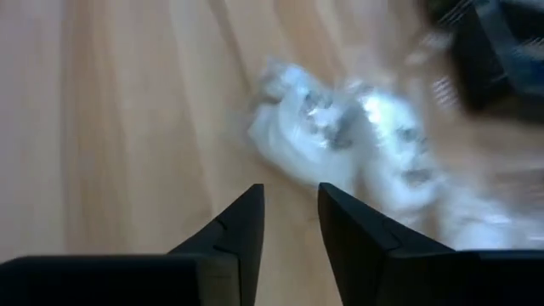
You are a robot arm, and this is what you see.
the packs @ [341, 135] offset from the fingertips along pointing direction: 6.3 centimetres.
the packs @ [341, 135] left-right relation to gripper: Right.
